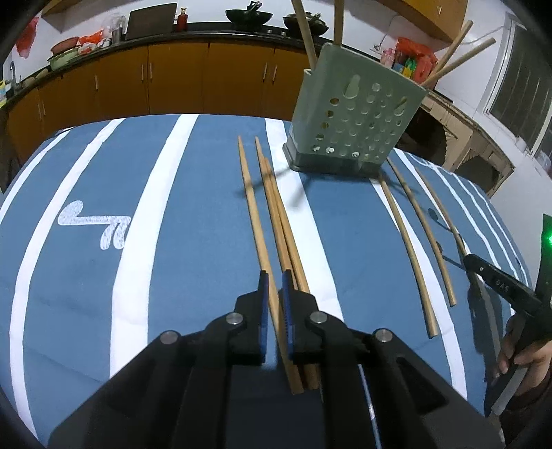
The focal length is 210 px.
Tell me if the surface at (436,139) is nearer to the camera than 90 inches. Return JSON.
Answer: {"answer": true}
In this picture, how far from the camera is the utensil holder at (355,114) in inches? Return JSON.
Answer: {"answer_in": 7}
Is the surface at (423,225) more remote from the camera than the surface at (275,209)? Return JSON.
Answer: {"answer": true}
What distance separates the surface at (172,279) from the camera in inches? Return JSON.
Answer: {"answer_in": 5}
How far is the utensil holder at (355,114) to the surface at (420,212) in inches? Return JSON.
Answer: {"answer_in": 6}
